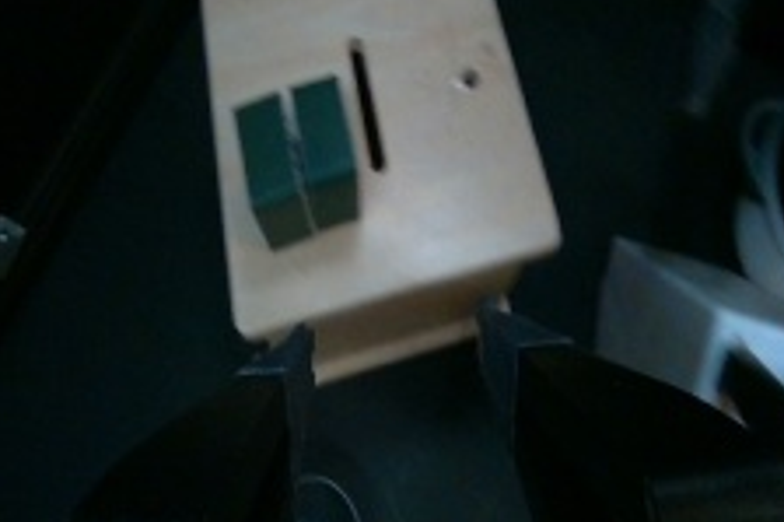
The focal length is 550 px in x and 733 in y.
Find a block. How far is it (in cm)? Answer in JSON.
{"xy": [271, 176], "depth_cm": 21.8}
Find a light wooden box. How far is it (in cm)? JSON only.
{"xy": [460, 201], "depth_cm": 25.5}
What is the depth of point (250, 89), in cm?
27.1
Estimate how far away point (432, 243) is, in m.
0.250
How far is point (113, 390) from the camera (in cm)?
34.7
